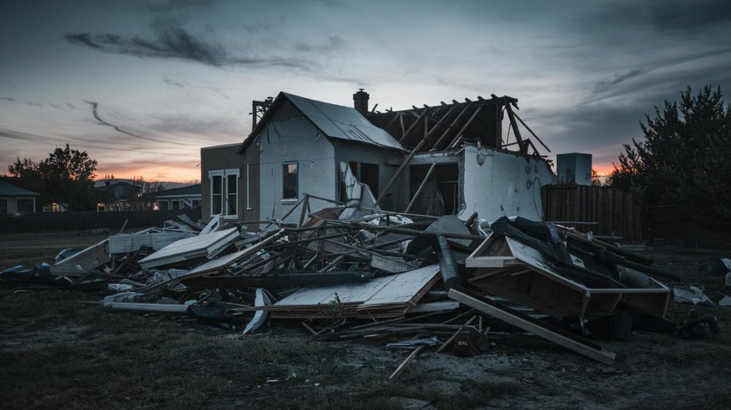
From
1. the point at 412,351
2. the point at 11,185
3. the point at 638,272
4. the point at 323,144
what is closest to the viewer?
the point at 412,351

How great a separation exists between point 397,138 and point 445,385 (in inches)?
581

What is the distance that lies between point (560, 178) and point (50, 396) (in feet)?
62.9

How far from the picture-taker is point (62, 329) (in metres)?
6.55

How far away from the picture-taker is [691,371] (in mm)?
4785

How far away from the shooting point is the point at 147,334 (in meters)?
6.00

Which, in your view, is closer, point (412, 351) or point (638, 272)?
point (412, 351)

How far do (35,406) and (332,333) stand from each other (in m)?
3.05

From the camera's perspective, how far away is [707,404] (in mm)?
3869

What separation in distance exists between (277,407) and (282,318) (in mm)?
3049

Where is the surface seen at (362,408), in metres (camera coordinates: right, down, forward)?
(-0.03, 1.52, 3.65)

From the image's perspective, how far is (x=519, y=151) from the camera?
17.4 metres

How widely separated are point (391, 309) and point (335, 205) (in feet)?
27.5

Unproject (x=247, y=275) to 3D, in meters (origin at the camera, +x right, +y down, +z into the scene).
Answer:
(-1.88, 1.11, 7.75)

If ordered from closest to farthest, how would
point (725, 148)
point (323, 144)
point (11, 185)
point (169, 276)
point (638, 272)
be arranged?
point (638, 272) < point (169, 276) < point (323, 144) < point (725, 148) < point (11, 185)

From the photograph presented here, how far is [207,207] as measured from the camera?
60.7 feet

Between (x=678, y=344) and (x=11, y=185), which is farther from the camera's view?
(x=11, y=185)

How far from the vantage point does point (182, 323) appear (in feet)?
22.7

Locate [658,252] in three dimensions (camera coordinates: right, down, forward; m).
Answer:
(10.02, 1.63, 16.67)

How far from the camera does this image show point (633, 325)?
625 cm

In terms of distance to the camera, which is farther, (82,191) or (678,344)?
(82,191)

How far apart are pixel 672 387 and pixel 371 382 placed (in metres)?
2.67

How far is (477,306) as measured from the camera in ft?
18.1
